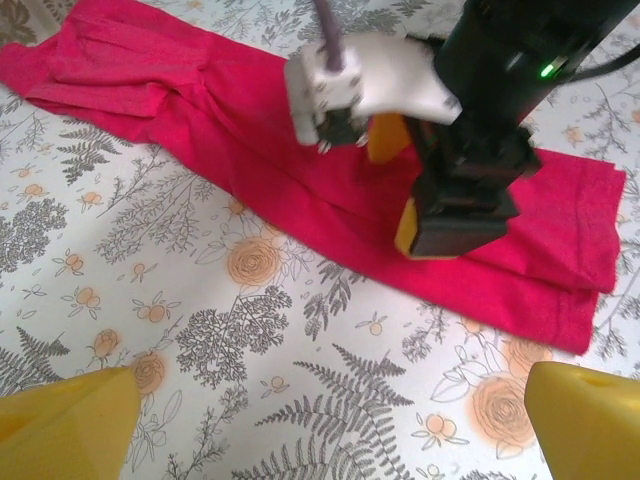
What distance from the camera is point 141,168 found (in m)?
0.350

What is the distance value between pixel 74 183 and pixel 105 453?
1.088 ft

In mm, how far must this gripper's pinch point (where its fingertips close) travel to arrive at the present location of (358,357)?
167

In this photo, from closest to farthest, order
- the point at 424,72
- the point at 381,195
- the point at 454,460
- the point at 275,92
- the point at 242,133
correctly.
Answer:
the point at 424,72 < the point at 454,460 < the point at 381,195 < the point at 242,133 < the point at 275,92

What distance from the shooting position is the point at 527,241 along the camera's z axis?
0.260 metres

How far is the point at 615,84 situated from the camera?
0.360m

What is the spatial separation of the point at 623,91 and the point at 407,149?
0.735 feet

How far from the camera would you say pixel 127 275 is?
0.296 m

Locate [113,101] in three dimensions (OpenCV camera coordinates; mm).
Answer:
(-203, -135, 373)

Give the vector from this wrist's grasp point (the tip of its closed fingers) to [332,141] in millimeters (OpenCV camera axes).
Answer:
(3, -83, 97)

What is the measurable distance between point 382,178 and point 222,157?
0.139 metres

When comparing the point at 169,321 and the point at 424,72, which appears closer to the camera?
the point at 424,72

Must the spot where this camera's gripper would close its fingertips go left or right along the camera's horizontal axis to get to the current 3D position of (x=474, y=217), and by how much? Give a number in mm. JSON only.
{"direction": "right", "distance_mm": 79}

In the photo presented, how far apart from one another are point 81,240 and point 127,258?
0.157ft

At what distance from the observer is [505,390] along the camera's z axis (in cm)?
23.7

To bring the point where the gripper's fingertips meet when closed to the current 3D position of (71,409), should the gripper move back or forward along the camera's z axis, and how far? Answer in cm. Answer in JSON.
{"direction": "back", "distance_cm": 2.1}

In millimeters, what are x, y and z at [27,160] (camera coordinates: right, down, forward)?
(-280, -76, 365)

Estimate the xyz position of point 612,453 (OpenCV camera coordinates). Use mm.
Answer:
(51, 37, 68)

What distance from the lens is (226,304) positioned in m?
0.279

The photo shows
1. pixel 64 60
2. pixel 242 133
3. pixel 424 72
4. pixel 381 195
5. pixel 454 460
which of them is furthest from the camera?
pixel 64 60

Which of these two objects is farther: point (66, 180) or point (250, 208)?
point (66, 180)

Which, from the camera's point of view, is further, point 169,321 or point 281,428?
point 169,321

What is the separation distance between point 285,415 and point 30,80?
0.429m

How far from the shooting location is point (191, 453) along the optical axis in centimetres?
23.2

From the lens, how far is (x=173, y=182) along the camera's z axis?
339 mm

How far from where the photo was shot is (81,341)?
0.272 metres

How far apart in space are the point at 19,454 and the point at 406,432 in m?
0.211
